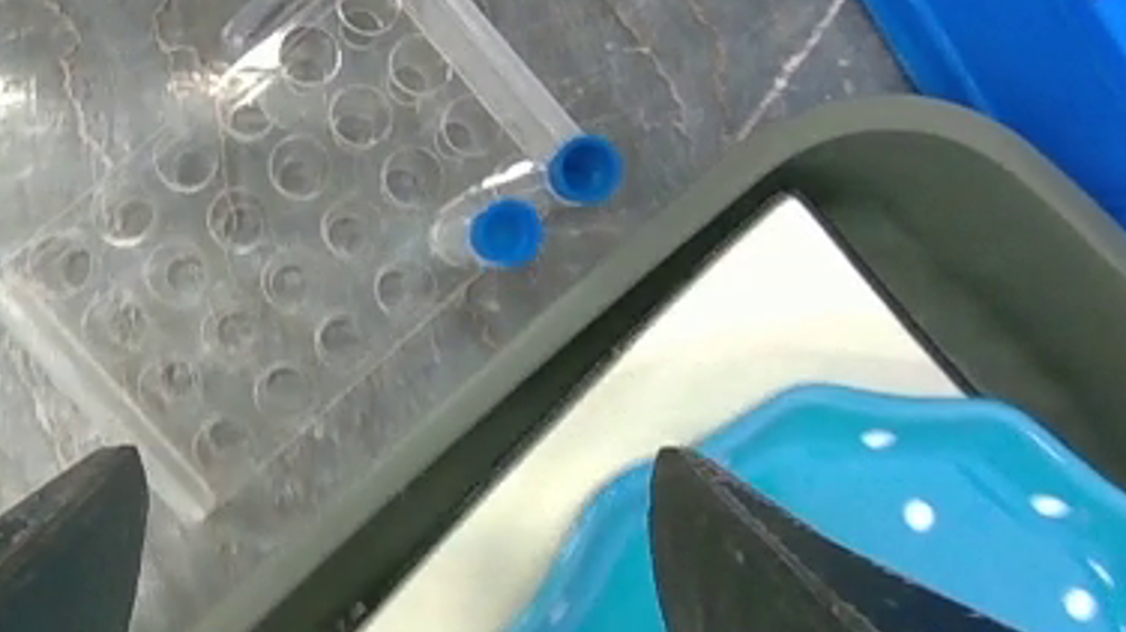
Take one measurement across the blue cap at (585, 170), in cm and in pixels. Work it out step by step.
Real span ~ 1.5 cm
Edges: (549, 170), (624, 170)
Apparent span = 624 - 549 = 75 px
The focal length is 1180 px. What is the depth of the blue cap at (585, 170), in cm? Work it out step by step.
Depth = focal length * real span / apparent span = 1180 * 1.5 / 75 = 23.6 cm
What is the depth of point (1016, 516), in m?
0.284
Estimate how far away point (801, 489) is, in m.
0.277
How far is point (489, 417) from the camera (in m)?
0.281
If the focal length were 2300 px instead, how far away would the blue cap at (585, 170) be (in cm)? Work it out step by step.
Depth = focal length * real span / apparent span = 2300 * 1.5 / 75 = 46.0 cm
